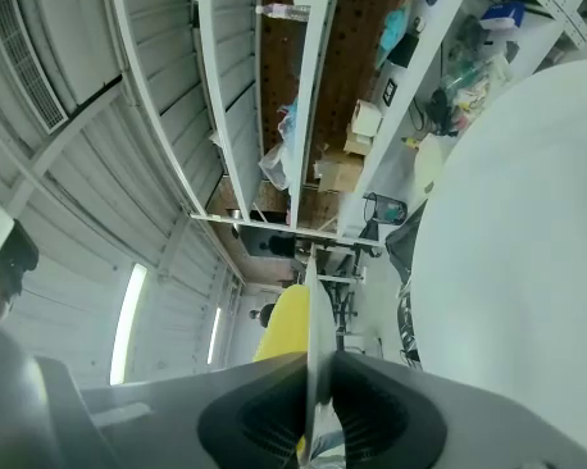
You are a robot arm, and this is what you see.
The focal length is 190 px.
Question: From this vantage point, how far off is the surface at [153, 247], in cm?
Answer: Around 229.1 cm.

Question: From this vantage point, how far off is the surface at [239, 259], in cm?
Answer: Around 400.7 cm.

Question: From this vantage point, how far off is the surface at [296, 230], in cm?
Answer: Around 166.9 cm.

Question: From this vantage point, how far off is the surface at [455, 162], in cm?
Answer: Around 25.5 cm.

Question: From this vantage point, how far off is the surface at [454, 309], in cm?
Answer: Around 21.0 cm.

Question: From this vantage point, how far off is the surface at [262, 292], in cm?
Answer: Around 467.8 cm.

